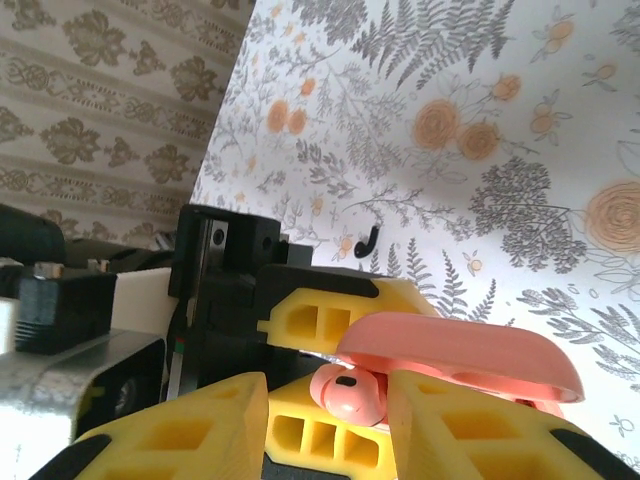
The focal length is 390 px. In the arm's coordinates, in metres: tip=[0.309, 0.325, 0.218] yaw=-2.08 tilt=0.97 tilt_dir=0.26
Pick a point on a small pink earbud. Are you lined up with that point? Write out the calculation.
Small pink earbud: at (352, 394)
Where the gripper would land if it went straight down: (362, 381)
Offset right in the image ~ -0.003 m
Offset up in the image ~ -0.004 m
Image right, in the arm's axes = (cos(yaw), sin(yaw)) = (cos(-2.08), sin(-2.08)) = (-0.487, -0.873)
Image up, in the arm's axes = (-sin(yaw), cos(yaw)) = (0.873, -0.487)
Move = offset right * image right + offset up * image up = -0.003 * (-0.487, -0.873) + (-0.004) * (0.873, -0.487) = (-0.002, 0.005) m
Goal = tip + move = (0.309, 0.325) + (-0.002, 0.005) = (0.307, 0.330) m
Distance to move = sqrt((-0.002)**2 + 0.005**2) = 0.005 m
Lined up (within 0.02 m)? 0.005 < 0.02, so yes
